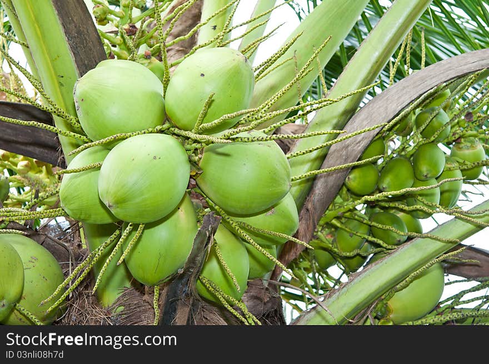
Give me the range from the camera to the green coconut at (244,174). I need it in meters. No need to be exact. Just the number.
1.89
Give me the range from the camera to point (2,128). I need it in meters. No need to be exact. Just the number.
2.30
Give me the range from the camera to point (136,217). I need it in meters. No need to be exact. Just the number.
1.82
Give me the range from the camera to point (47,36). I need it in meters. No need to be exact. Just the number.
2.10
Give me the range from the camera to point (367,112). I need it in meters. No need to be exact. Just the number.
2.59
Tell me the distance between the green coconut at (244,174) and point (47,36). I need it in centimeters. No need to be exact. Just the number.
64
